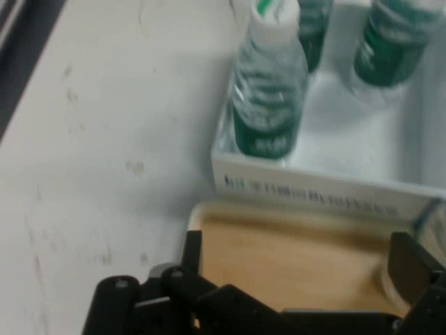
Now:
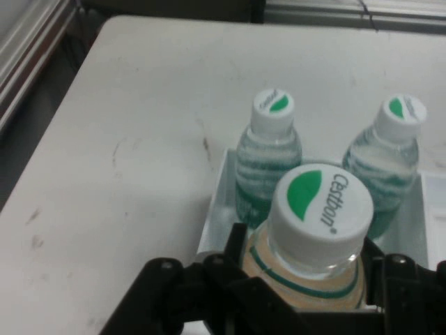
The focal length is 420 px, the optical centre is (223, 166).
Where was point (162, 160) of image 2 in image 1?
[188, 23]
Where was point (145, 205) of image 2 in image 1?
[174, 64]
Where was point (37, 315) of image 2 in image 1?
[79, 156]
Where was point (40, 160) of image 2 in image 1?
[68, 23]
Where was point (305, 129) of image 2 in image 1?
out of view
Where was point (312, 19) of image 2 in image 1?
out of view
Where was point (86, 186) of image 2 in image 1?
[115, 47]
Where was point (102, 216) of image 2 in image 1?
[132, 73]
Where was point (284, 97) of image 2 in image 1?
out of view
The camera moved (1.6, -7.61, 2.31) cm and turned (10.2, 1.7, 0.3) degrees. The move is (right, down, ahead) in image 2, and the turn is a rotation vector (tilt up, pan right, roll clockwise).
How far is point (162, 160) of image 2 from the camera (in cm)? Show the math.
Same point in image 1: (188, 23)
Lens distortion: small
With the camera's turn undone = (188, 23) rotated by (-10.2, -1.7, -0.3) degrees = (177, 102)
Parallax in y = 102 - 160 = -58 px
Pixels from centre = 102 - 166 = -64 px
Depth = (focal length * move down - pixels from centre * move ahead) / parallax = (420 * (-7.61) - (-64) * 2.31) / (-58) = (-3196.2 - (-147.84)) / (-58) = -3048.36 / (-58) = 52.6 cm
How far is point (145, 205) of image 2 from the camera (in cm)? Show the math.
Same point in image 1: (174, 64)
Lens distortion: small
With the camera's turn undone = (174, 64) rotated by (-10.2, -1.7, -0.3) degrees = (162, 141)
Parallax in y = 141 - 205 = -64 px
Pixels from centre = 141 - 166 = -25 px
Depth = (focal length * move down - pixels from centre * move ahead) / parallax = (420 * (-7.61) - (-25) * 2.31) / (-64) = (-3196.2 - (-57.75)) / (-64) = -3138.45 / (-64) = 49.0 cm
